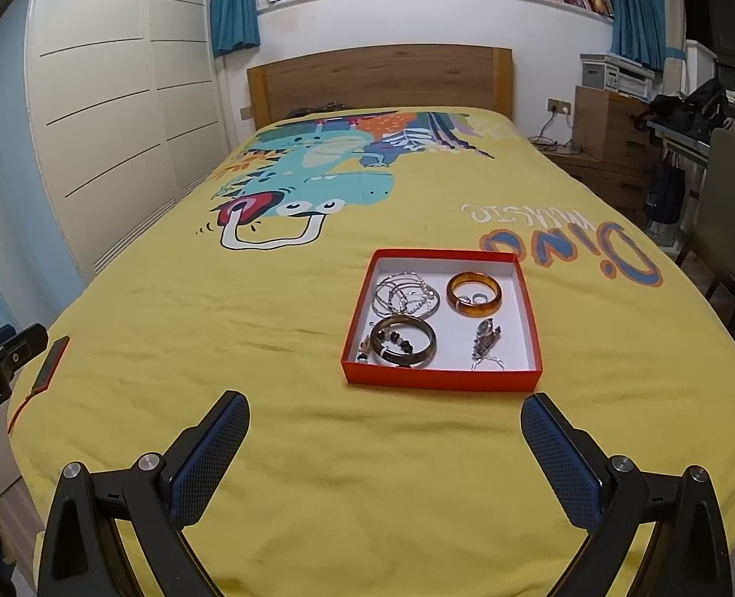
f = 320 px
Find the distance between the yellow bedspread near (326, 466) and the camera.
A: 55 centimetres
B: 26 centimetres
B

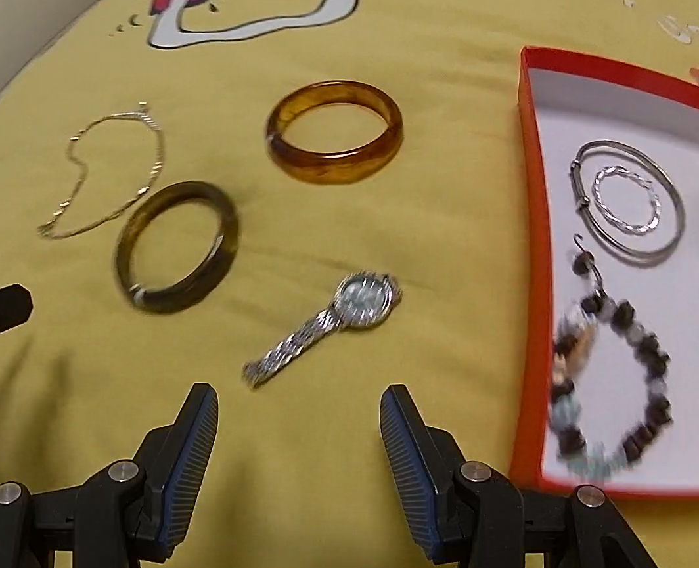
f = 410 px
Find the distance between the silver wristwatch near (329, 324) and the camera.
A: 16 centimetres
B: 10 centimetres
A

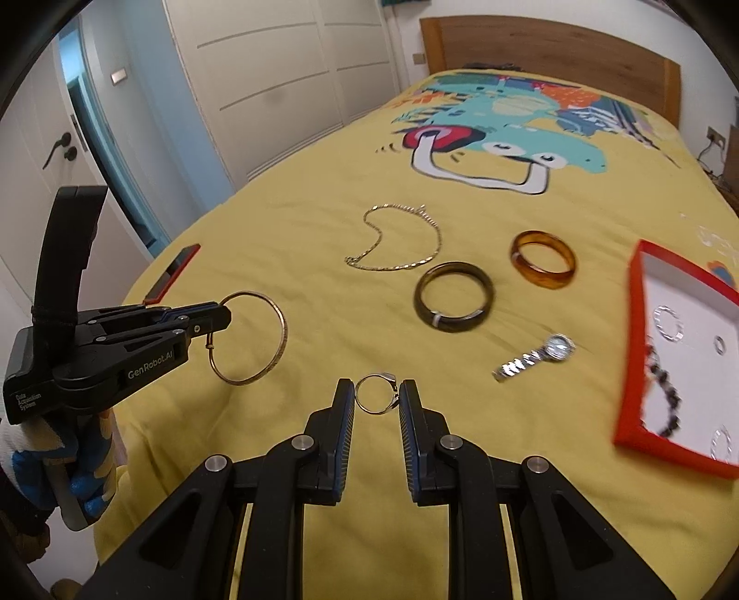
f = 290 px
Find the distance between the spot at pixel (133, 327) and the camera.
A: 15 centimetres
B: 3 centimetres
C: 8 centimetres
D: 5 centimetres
A

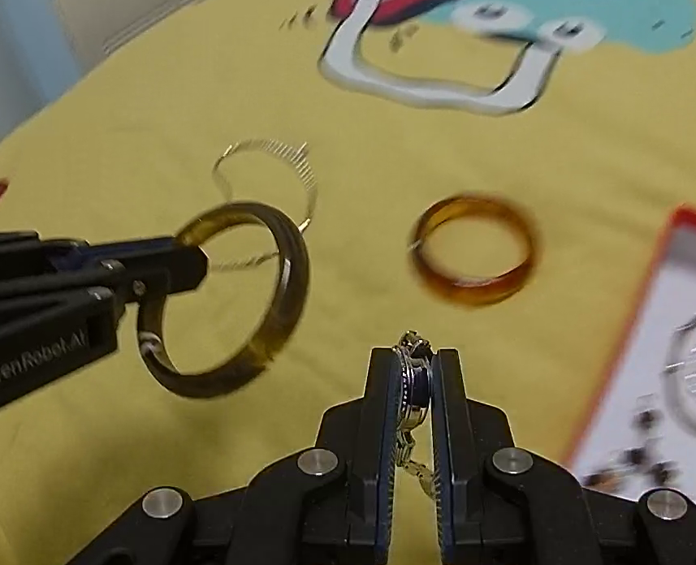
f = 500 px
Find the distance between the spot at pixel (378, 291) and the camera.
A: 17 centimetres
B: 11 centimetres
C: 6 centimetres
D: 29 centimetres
D

